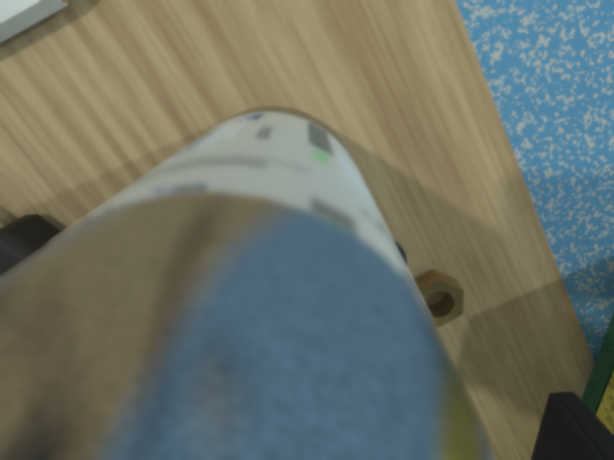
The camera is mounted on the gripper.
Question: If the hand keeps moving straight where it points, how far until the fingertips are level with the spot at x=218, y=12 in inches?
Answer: roughly 0.9in

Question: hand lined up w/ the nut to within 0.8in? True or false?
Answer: false

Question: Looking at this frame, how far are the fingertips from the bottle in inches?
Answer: roughly 4.0in

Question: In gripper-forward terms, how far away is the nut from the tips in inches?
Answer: roughly 0.7in

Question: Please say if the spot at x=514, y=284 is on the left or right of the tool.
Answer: right

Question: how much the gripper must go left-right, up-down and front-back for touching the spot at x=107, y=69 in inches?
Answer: left 2.1in; up 3.4in; forward 0.9in

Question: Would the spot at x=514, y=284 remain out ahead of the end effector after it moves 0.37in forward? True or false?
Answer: true

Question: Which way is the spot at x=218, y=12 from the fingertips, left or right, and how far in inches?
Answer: left 1.1in

